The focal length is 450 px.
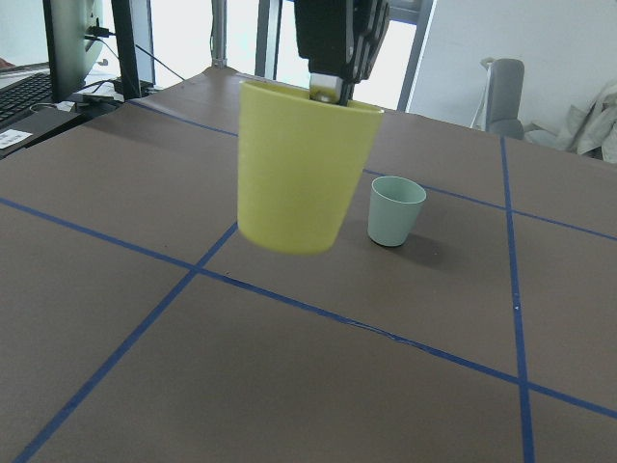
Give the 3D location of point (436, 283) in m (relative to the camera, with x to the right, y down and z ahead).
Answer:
(0.172, 0.067, 0.602)

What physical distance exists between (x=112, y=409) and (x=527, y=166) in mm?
923

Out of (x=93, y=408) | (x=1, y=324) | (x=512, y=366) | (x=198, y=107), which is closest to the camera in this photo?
(x=93, y=408)

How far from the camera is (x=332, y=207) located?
28.5 centimetres

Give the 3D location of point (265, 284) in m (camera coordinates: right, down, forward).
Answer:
(-0.053, 0.063, 0.555)

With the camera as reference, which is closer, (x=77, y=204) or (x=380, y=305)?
(x=380, y=305)

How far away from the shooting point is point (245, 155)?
27.7 cm

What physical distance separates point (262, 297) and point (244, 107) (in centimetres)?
30.9

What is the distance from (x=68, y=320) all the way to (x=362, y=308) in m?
0.324

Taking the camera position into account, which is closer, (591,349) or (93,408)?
(93,408)

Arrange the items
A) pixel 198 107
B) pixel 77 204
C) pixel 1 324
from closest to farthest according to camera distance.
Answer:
1. pixel 1 324
2. pixel 77 204
3. pixel 198 107

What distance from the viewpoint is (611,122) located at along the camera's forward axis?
1780 mm

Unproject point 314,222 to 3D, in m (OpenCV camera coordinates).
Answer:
(0.004, -0.007, 0.285)

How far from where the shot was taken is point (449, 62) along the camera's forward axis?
2029 millimetres

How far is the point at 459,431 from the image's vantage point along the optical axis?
425 millimetres

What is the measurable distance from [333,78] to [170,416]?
0.316 metres

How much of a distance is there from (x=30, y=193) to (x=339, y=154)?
0.563 m

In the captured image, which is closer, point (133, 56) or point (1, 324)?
point (1, 324)

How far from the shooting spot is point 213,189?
2.355 ft

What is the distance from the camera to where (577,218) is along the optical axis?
0.813 metres

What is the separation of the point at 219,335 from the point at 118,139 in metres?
0.500

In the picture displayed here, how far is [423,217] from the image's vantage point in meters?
0.740

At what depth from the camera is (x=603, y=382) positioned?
0.502 metres
